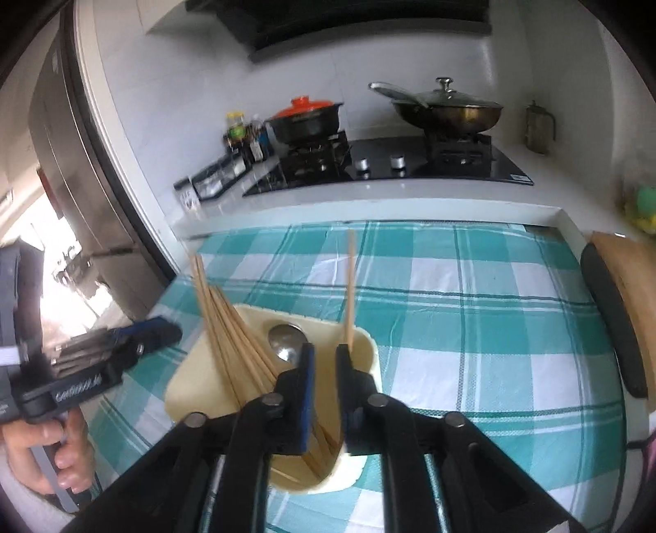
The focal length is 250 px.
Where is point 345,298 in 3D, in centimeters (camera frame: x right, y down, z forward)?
(3.2, 2.3, 37.6)

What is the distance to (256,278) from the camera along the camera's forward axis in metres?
0.464

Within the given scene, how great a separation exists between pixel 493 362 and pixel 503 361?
0.014 m

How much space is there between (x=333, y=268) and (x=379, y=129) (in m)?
0.724

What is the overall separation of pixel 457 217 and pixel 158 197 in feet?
2.626

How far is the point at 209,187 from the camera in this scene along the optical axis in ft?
2.314

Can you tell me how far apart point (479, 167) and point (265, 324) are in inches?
23.65

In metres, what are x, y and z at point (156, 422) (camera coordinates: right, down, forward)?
(-0.256, 0.212, 0.278)

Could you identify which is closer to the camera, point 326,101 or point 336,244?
point 336,244

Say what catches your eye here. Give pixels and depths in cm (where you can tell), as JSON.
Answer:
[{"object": "single chopstick", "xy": [349, 287]}, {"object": "cream utensil holder", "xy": [193, 381], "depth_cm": 19.6}, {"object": "wooden cutting board", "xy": [632, 295]}, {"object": "metal spoon", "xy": [285, 342], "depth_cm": 22.0}, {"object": "wok", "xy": [449, 109], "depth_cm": 41.8}]

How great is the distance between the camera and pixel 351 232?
0.460 metres

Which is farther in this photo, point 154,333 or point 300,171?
point 300,171

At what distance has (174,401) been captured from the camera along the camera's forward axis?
0.174m

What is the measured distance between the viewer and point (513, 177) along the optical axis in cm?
42.5

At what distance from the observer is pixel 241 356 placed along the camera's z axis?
214 millimetres

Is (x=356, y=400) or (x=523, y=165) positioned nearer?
(x=356, y=400)

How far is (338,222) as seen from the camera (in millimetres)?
521

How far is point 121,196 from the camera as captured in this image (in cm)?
53.7
